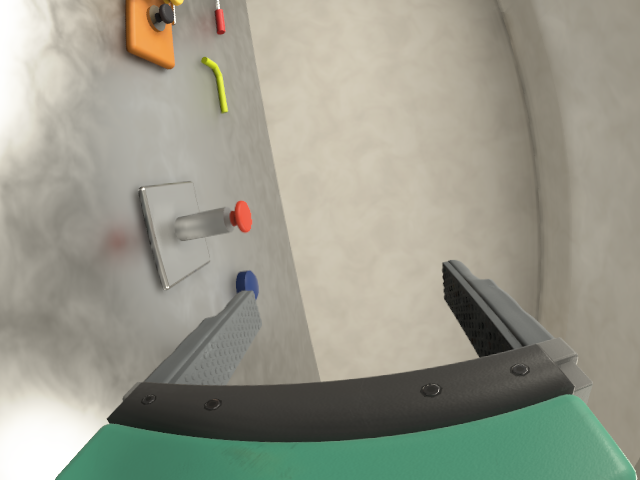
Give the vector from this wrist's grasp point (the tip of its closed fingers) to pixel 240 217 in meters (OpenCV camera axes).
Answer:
(-0.118, -0.061, 0.220)

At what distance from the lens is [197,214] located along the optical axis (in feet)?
1.385

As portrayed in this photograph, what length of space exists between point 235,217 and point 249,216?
33 mm

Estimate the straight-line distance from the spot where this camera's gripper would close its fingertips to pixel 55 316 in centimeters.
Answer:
25.8

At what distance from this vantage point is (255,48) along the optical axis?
3.170 metres

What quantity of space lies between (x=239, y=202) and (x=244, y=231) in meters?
0.039

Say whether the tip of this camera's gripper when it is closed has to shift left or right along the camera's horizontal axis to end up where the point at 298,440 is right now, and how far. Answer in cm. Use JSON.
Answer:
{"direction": "left", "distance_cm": 2.1}

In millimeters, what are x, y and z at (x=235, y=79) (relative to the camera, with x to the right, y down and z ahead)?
(-227, -432, 771)

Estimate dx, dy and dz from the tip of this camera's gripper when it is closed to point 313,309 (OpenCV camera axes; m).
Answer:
(-0.094, 0.793, 3.575)

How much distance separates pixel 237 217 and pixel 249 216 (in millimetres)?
33

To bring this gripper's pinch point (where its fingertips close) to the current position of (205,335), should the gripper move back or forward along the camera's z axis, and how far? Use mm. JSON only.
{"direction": "back", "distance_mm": 50}

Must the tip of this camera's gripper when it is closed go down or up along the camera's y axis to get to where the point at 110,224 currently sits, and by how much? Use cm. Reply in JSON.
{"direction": "up", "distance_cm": 5.0}

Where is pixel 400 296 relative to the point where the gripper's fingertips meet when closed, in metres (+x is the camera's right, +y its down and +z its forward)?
(0.913, 0.620, 3.412)

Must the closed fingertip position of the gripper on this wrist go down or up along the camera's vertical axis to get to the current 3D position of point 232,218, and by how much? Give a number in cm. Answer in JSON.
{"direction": "up", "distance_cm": 6.1}

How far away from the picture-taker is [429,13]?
2.846 m

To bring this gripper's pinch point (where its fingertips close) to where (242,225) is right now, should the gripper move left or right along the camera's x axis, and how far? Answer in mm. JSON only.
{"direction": "left", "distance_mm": 116}

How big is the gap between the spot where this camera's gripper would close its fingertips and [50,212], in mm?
276

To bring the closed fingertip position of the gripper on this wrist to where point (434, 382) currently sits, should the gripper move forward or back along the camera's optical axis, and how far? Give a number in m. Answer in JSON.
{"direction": "back", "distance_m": 0.120}

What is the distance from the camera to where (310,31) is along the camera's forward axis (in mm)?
3062

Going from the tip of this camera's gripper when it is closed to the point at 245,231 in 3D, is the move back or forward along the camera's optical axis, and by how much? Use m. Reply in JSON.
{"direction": "forward", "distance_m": 0.234}
